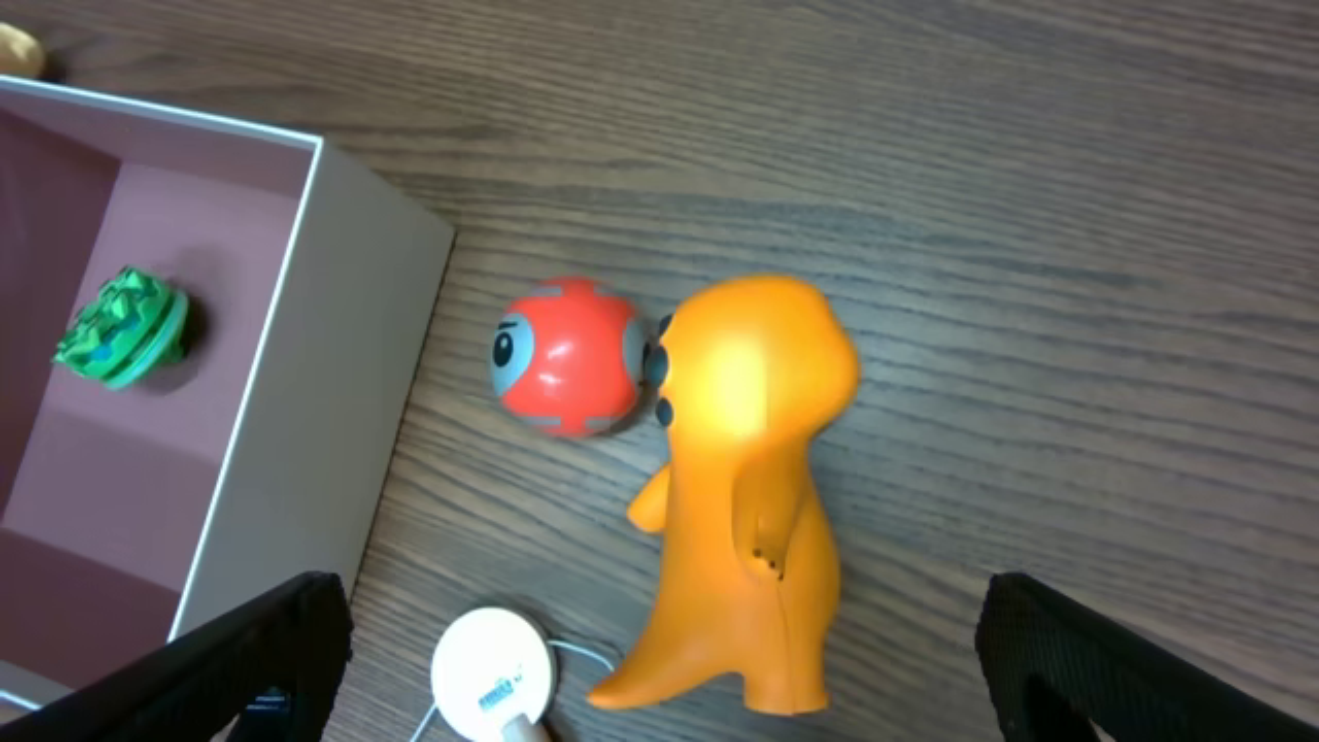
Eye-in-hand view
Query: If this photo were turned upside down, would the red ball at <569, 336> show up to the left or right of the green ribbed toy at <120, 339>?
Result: left
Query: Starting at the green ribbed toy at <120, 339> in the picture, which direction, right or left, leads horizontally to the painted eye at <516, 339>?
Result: right
